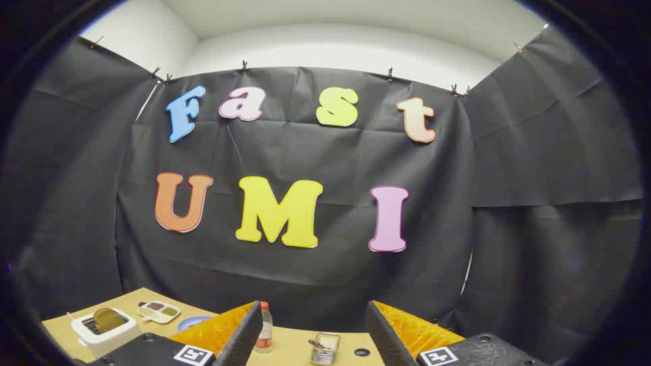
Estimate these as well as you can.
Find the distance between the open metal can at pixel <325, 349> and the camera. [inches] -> The open metal can at pixel <325, 349> sits about 17.3 inches away.
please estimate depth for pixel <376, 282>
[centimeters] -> The depth is 81.1 centimeters.
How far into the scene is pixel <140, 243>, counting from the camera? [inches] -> Approximately 29.4 inches.
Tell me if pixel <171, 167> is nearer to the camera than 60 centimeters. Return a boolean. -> false
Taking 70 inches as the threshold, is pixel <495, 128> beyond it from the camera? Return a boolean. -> false
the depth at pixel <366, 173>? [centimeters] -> Looks like 90.4 centimeters.
